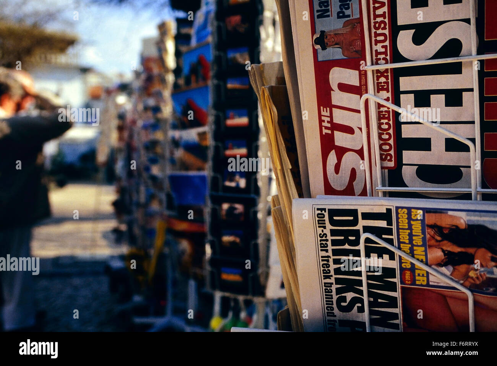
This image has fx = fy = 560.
Operator: Find the depth of the metal rack bar at pixel x=423, y=122. No need to be exact.
Robot: about 63 centimetres
